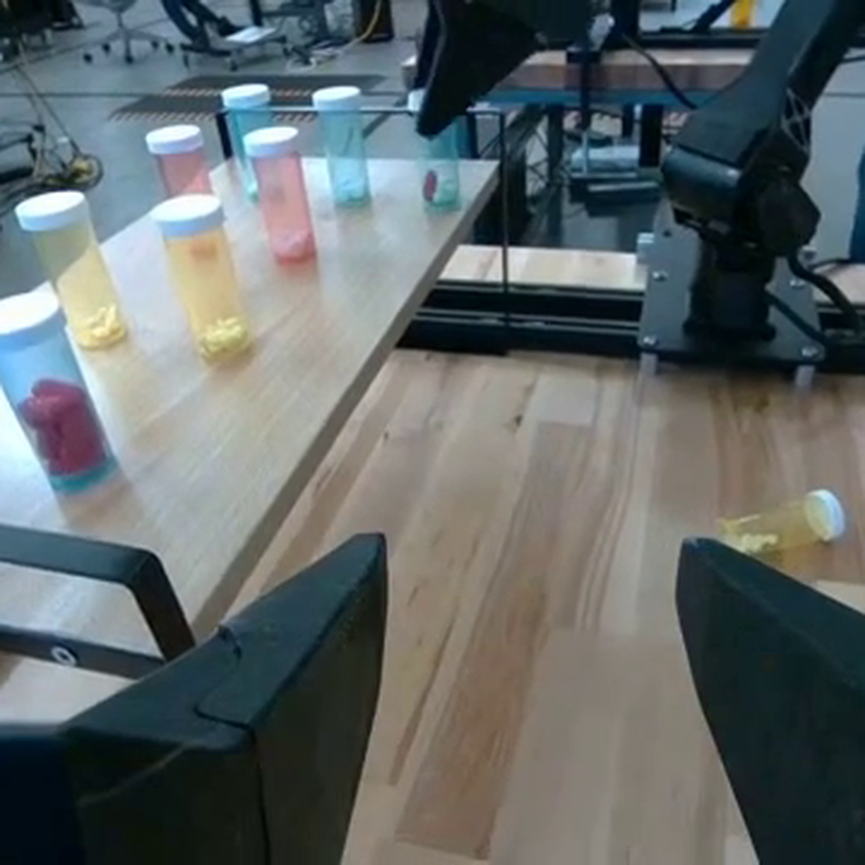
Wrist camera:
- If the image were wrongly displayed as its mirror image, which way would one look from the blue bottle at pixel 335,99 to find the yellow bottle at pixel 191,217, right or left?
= right
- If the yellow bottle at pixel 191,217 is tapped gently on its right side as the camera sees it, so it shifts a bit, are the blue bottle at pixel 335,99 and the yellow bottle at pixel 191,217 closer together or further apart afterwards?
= further apart
